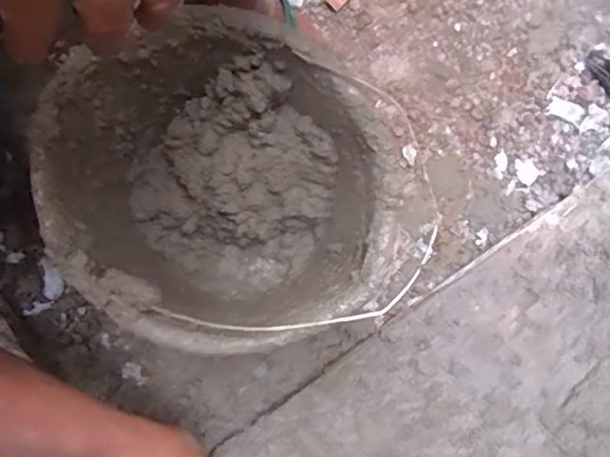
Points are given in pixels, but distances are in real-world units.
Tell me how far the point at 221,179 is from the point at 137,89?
4.59 inches

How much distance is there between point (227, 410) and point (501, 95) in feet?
1.653

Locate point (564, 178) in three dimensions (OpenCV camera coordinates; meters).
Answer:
(0.320, -0.061, 0.701)

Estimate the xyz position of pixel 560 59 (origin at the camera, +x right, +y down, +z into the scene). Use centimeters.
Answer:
(31.9, -21.2, 70.6)

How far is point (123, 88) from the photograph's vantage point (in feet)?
1.739

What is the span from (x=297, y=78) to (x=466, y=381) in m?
0.365

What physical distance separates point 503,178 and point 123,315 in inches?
19.10

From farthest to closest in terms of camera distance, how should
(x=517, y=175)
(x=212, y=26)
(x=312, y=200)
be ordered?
(x=517, y=175)
(x=312, y=200)
(x=212, y=26)

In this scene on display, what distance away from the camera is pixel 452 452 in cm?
60.8

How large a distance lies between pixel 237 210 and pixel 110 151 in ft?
0.451

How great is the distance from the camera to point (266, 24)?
0.477 m

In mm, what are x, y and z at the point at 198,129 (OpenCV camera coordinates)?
(-110, -102, 582)

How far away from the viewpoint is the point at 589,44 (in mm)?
703

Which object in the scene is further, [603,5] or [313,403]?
[603,5]

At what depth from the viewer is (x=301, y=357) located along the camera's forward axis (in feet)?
2.119

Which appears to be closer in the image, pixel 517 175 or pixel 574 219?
pixel 574 219

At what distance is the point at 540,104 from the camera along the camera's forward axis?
0.709 m

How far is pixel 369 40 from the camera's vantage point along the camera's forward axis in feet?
2.343

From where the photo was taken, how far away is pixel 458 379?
0.616 m

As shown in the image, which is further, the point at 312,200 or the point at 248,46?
the point at 312,200

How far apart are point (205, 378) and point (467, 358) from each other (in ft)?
0.951

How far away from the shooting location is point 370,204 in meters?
0.492

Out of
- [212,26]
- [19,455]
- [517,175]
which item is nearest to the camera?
[19,455]
